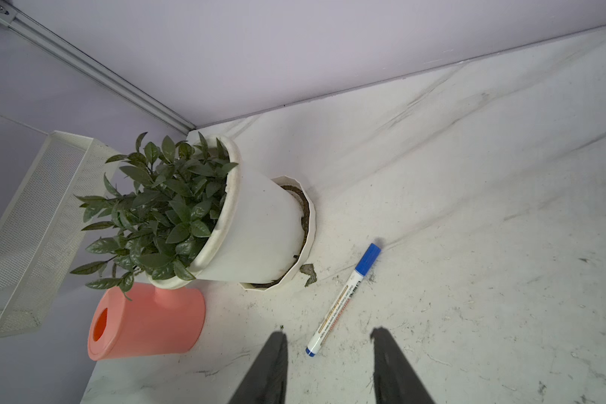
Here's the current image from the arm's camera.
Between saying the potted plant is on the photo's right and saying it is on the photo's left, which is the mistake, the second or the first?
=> The first
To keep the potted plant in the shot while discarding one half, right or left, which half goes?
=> Right
